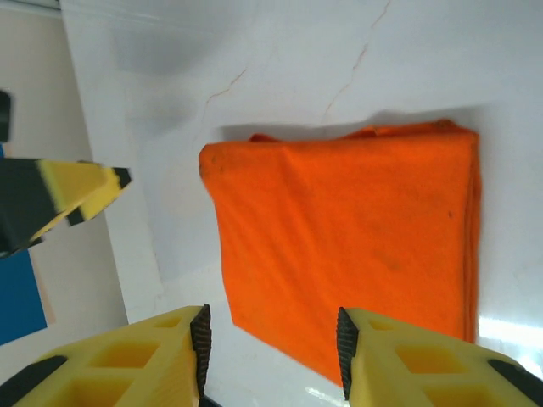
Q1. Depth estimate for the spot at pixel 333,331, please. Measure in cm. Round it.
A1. 28 cm

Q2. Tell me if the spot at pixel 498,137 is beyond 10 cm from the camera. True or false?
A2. true

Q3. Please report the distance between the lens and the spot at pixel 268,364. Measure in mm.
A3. 377 mm

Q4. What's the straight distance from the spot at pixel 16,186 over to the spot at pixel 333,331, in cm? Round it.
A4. 25 cm

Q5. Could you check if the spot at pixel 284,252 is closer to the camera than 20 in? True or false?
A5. true

